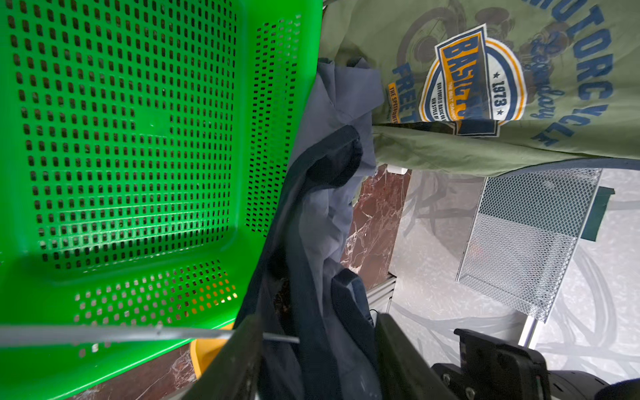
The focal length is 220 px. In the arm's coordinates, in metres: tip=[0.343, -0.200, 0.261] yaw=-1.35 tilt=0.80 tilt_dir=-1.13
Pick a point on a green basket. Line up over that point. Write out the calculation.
Green basket: at (154, 96)
Going straight down, the gripper lands at: (169, 197)
Gap right in the image ≈ 0.004 m
Gap up in the image ≈ 0.101 m
Image right, in the arm's axes = (cos(yaw), sin(yaw)) = (cos(-1.35), sin(-1.35)) = (0.219, -0.976)
Image up, in the arm's axes = (-sin(yaw), cos(yaw)) = (0.976, 0.219)
Move = gap right × image right + gap up × image up = 0.004 × (0.219, -0.976) + 0.101 × (0.976, 0.219) = (0.099, 0.018) m
Target = tip + move = (0.343, -0.200) + (0.099, 0.018) = (0.442, -0.182) m
Length of the move = √(0.099² + 0.018²) = 0.101 m
Lined up already (within 0.02 m)? 0.101 ≥ 0.02, so no
